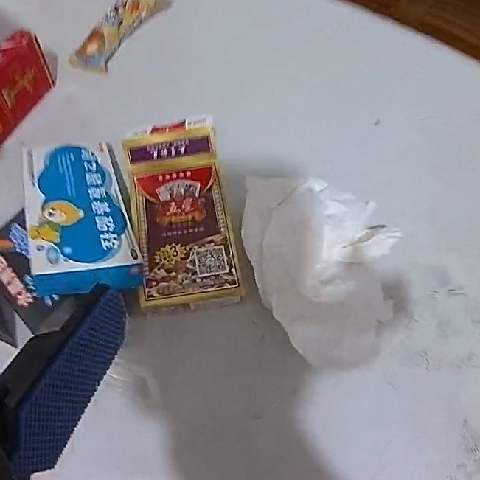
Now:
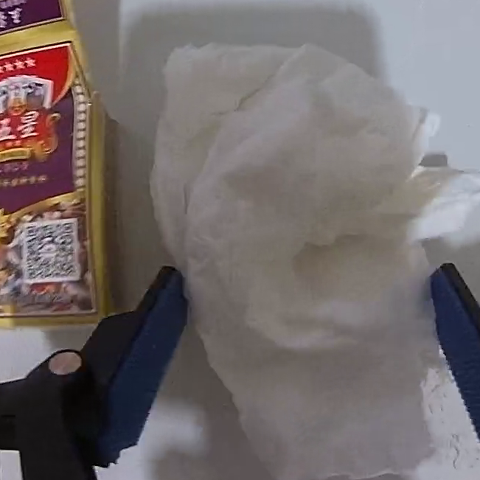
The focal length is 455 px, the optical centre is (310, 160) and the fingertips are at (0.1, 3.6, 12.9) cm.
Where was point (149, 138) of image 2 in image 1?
[245, 213]
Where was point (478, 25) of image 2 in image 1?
[411, 142]
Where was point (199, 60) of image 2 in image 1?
[261, 180]
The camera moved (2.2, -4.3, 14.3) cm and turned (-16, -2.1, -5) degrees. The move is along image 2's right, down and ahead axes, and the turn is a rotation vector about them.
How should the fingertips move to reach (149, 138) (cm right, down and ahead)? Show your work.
In image 1: (245, 213)
Lens distortion: small
With the camera's turn undone = (245, 213) rotated by (16, 2.1, 5) degrees = (263, 80)
Parallax in x = 263 - 149 = 114 px
Pixels from centre = 263 - 310 = -47 px
Depth = (focal length * move right - pixels from centre * move ahead) / parallax = (455 * 2.2 - (-47) * 14.3) / 114 = (1001 - (-672.1)) / 114 = 1673.1 / 114 = 14.7 cm
Right of the camera ~ -5.4 cm
Down from the camera ~ -0.8 cm
From the fingertips = (right, down, depth) - fingertips = (-5.4, -0.8, 14.7) - (0.1, 3.6, 12.9) = (-5.5, -4.4, 1.8) cm
Would closing now pinch that exact spot? no
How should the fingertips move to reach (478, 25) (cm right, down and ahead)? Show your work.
In image 1: (411, 142)
Lens distortion: too large to triangulate
Estimated depth ~ 17.5 cm
Right of the camera ~ 7.0 cm
Down from the camera ~ -5.7 cm
From the fingertips = (right, down, depth) - fingertips = (7.0, -5.7, 17.5) - (0.1, 3.6, 12.9) = (6.9, -9.3, 4.6) cm
Would closing now pinch that exact spot? no
